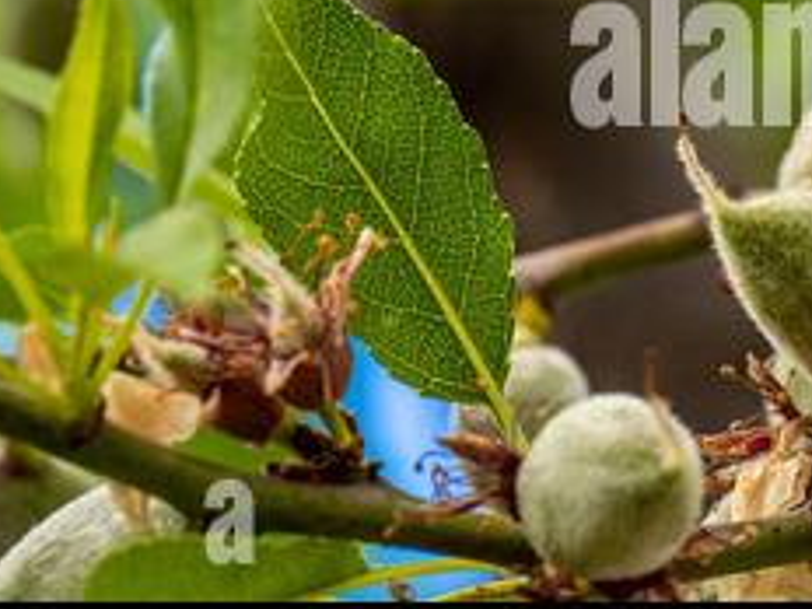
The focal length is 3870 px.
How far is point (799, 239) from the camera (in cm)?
36.7
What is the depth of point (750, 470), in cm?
37.5
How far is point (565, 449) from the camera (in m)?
0.340
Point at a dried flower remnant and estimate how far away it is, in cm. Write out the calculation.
Pixel: (260, 341)
Edges: (162, 386), (379, 243)
Size in the image = √((379 - 162)² + (386 - 243)²) = 260 px
True size ≈ 2.4 cm
Distance = focal length · true size / size in the image = 3870 · 2.4 / 260 = 35.7 cm
